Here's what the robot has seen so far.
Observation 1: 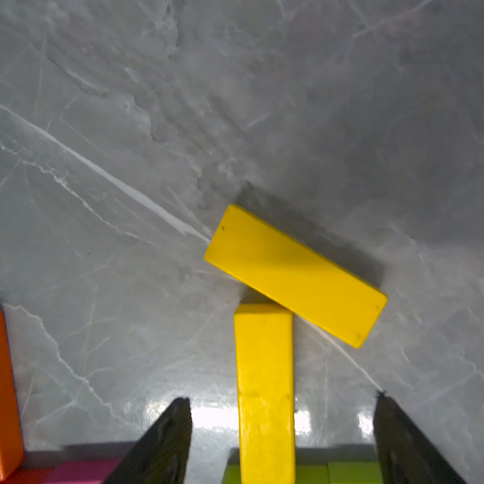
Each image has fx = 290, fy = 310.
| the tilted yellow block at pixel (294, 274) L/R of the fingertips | Right |
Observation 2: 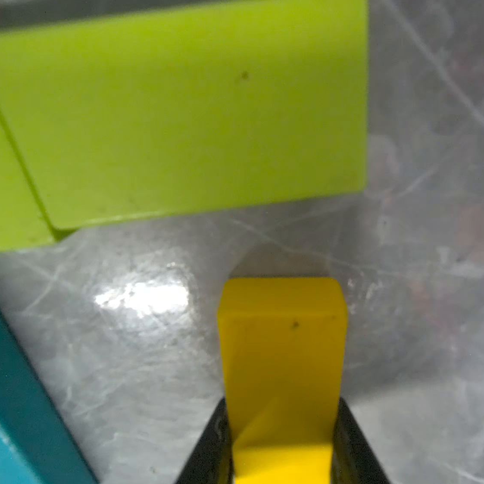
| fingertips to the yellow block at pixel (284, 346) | Right: 0 centimetres / up: 4 centimetres / back: 1 centimetre |
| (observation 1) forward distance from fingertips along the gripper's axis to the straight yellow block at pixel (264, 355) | 5 centimetres |
